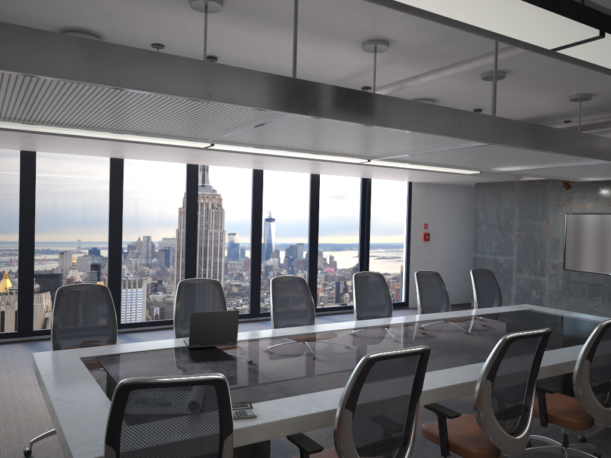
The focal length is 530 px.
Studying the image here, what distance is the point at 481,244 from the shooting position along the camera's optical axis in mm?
10232

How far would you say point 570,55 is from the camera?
223 cm

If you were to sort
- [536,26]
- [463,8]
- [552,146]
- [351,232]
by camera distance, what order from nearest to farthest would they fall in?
[463,8]
[536,26]
[552,146]
[351,232]

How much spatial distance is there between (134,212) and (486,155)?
5.33 meters

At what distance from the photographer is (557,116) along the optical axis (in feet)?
25.6

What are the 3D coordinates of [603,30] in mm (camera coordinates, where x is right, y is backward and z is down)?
(1131, -2008, -753)

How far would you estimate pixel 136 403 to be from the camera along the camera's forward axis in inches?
76.9

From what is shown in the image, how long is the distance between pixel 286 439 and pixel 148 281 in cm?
454

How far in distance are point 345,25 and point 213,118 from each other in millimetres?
1850

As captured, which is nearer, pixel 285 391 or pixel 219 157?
pixel 285 391

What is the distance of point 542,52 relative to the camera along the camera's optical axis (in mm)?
3268

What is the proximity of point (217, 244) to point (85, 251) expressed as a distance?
2.00 meters

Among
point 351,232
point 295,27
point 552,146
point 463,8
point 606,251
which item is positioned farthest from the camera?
point 351,232

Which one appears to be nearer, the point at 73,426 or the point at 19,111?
the point at 73,426

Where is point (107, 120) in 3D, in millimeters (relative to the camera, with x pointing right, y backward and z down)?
(-1234, -3292, -674)

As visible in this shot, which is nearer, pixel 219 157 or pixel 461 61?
pixel 461 61

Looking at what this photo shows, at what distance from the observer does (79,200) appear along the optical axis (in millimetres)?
7468

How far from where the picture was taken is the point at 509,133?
378 centimetres

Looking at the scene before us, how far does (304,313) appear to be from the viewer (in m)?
5.19

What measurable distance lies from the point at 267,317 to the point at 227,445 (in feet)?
23.0

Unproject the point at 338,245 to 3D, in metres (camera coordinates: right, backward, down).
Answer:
(0.61, -9.86, 0.31)

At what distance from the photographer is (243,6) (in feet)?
13.3

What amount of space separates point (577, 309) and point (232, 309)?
5.63m
